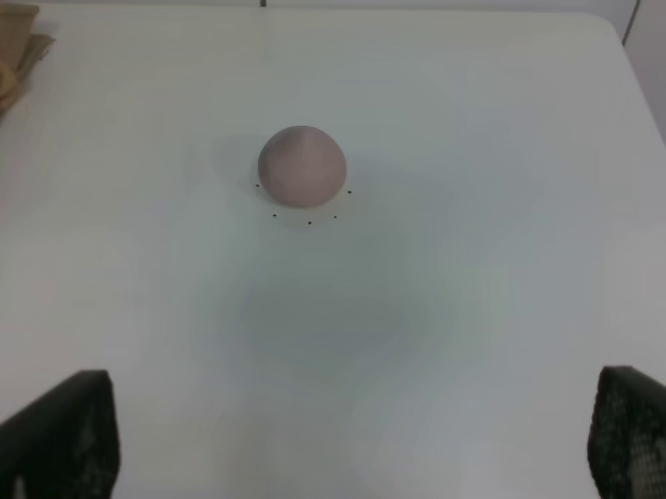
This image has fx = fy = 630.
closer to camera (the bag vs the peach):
The peach.
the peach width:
6.9 cm.
